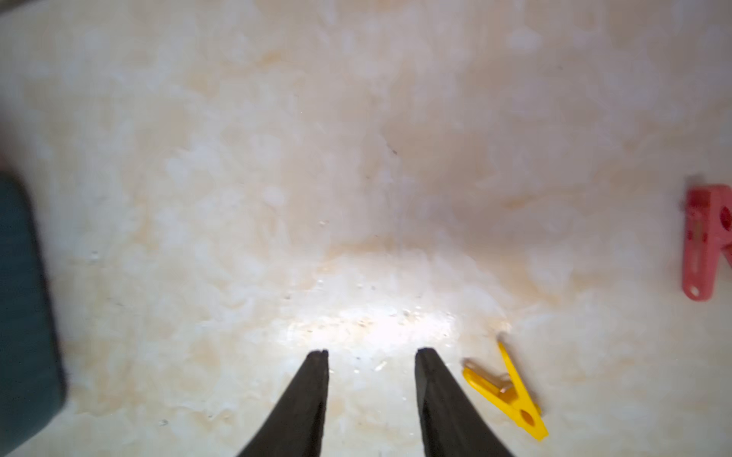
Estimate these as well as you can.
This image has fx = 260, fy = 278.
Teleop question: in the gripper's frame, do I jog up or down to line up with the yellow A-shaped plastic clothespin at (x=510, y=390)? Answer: Move the gripper down.
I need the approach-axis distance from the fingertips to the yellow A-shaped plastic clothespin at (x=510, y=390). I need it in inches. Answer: 1.6 in or so.
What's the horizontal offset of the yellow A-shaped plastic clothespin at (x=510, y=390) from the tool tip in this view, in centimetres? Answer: Something like 8.6 cm to the right.
